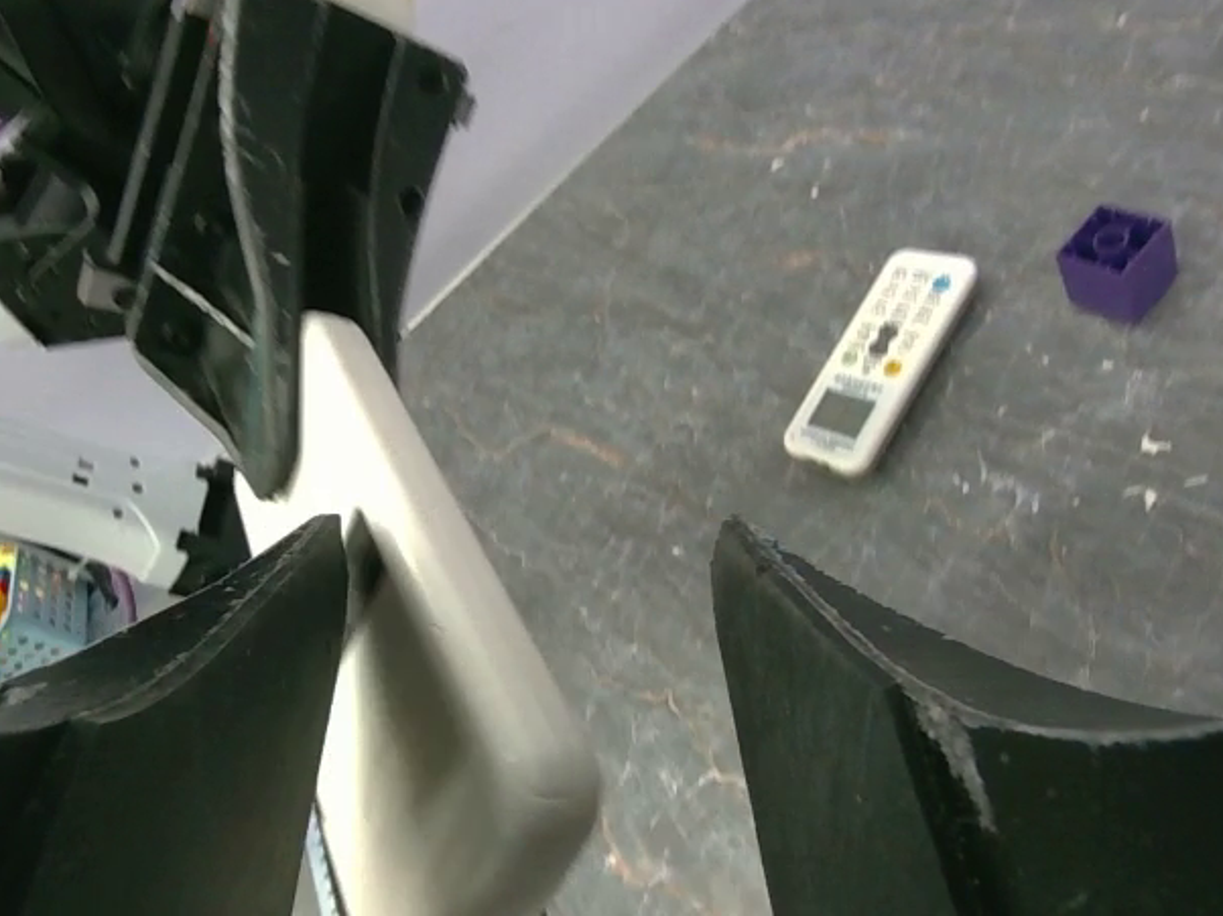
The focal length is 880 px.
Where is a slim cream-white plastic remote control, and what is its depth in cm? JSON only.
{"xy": [850, 413], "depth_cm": 44.2}
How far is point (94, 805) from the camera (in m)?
0.06
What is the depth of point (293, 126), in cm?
20.5
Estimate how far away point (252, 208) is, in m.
0.20
